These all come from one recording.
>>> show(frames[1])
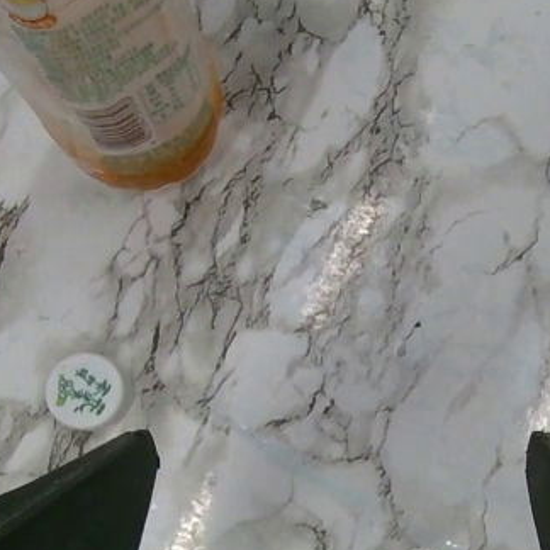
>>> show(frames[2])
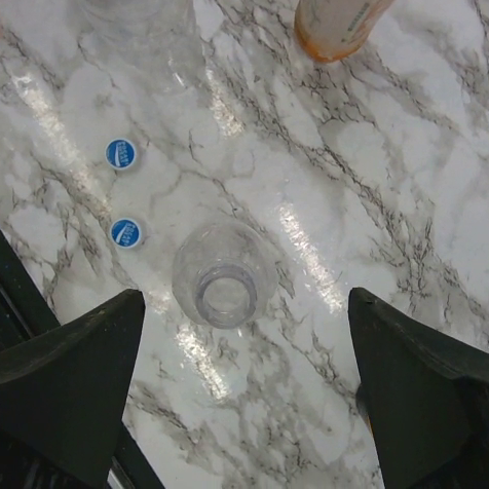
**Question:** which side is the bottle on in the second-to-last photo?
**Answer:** left

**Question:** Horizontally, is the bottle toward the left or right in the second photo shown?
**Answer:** right

